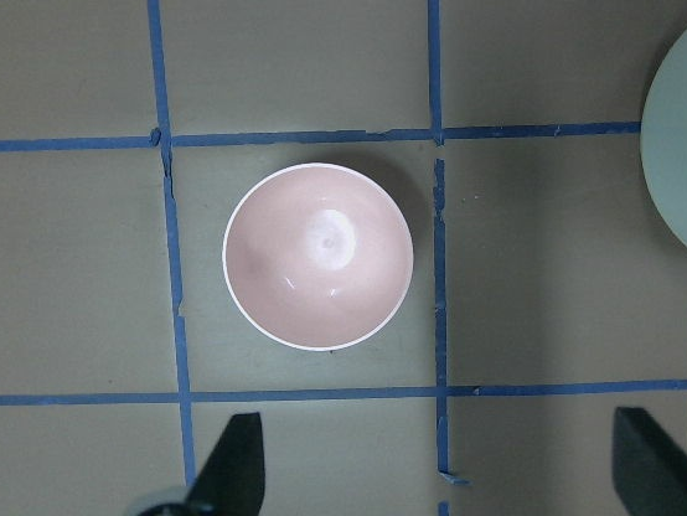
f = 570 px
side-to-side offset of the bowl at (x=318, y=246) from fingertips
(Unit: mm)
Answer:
78 millimetres left
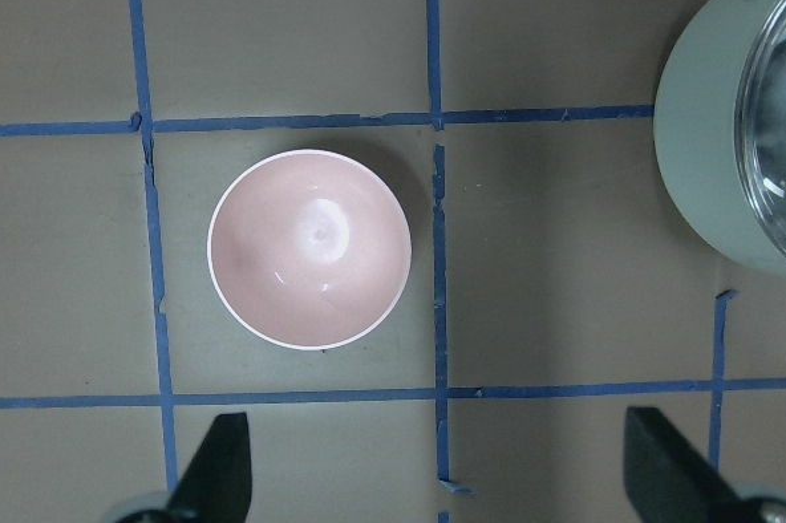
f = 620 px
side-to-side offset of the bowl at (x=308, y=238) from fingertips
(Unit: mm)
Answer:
78 millimetres left
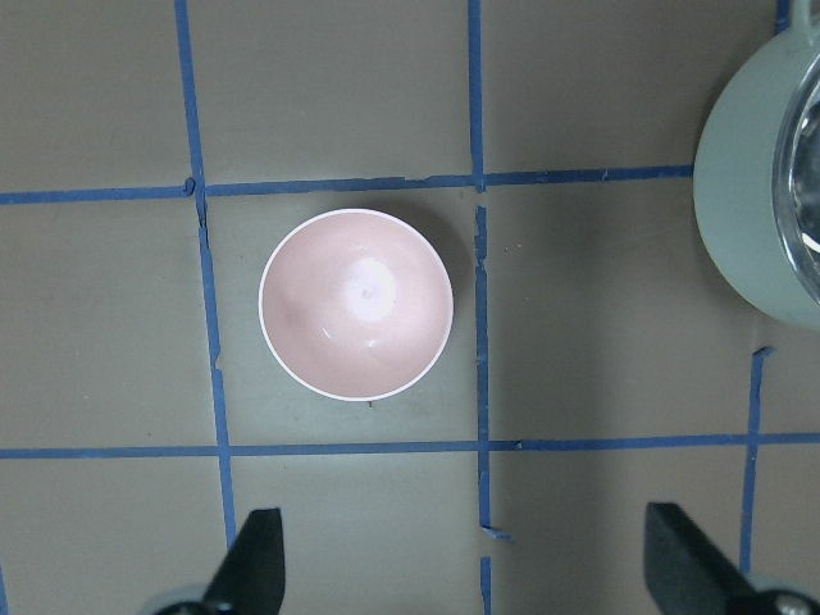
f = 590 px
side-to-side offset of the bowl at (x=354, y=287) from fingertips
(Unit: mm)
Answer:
66 millimetres left
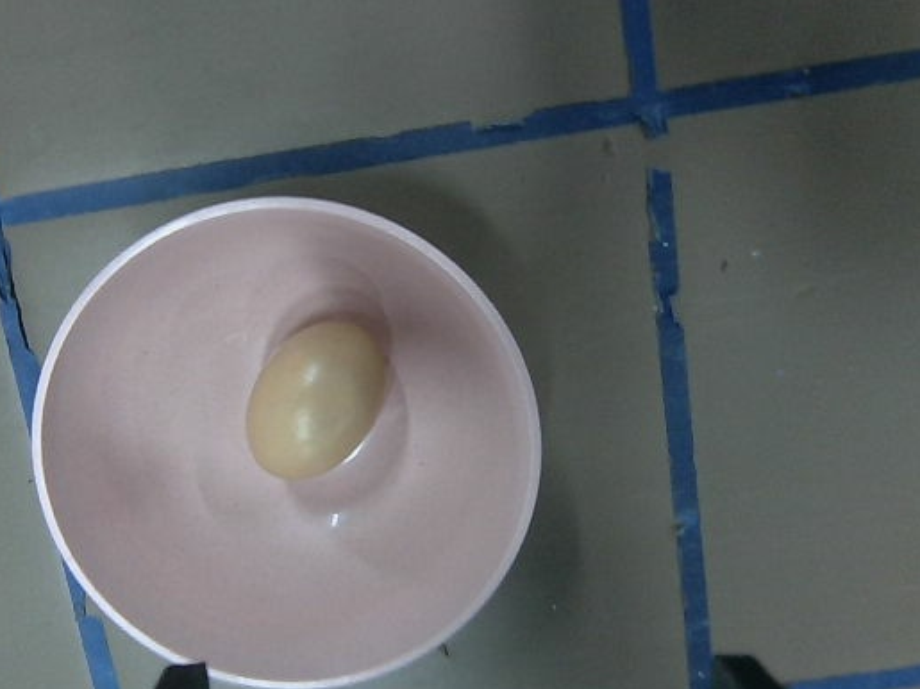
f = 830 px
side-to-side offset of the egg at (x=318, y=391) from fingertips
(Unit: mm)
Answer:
37 millimetres left
